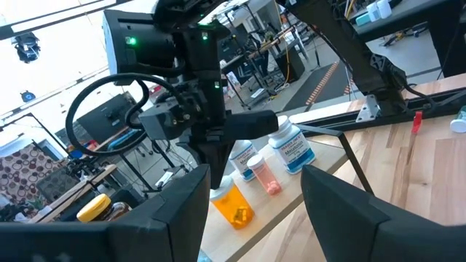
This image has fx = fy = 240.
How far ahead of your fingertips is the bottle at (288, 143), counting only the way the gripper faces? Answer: 236 mm
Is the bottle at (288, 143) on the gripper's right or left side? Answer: right
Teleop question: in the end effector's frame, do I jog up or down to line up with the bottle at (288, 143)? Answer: down
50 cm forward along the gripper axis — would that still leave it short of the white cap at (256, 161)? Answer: no
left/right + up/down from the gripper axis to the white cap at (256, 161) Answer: right: 20 mm / down: 100 mm
